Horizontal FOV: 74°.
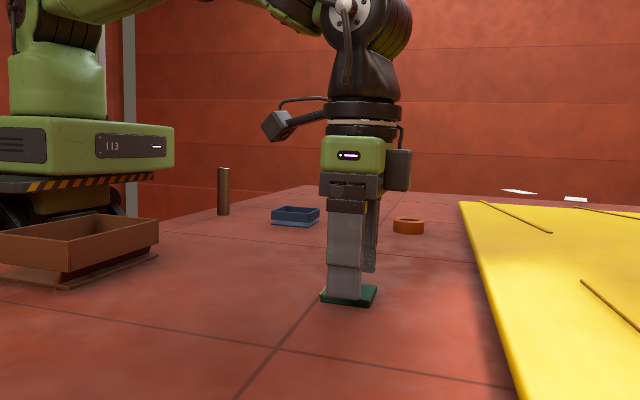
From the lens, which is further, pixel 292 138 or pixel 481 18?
pixel 292 138

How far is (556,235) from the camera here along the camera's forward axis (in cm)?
65.8

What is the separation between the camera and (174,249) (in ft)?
1.829

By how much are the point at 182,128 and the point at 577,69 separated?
244.3 cm

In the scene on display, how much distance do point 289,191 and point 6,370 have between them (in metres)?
1.050

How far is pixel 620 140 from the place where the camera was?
227.8 centimetres

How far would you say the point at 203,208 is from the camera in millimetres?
3005

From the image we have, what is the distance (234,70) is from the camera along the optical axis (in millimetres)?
2827

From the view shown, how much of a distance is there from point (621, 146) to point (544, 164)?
0.379 metres

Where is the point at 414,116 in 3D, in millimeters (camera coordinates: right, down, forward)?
(563, -497, 2550)

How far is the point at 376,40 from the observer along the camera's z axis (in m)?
0.341

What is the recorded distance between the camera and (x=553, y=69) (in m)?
2.326

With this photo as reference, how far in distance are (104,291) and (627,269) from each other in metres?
0.545

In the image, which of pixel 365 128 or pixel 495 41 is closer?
pixel 365 128

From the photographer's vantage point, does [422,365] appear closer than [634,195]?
Yes

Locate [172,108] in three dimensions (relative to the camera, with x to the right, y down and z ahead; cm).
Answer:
(-102.7, -63.7, 298.3)

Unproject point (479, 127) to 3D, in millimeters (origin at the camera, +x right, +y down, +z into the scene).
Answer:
(916, -416, 2459)

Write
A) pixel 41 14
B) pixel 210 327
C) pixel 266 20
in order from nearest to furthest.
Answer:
pixel 210 327, pixel 41 14, pixel 266 20

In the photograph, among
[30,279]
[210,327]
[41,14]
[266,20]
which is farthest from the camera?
[266,20]

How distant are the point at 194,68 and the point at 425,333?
291.1 cm

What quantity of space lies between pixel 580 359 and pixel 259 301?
0.247 meters

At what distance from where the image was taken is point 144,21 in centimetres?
296.7

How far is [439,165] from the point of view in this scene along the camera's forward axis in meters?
2.542
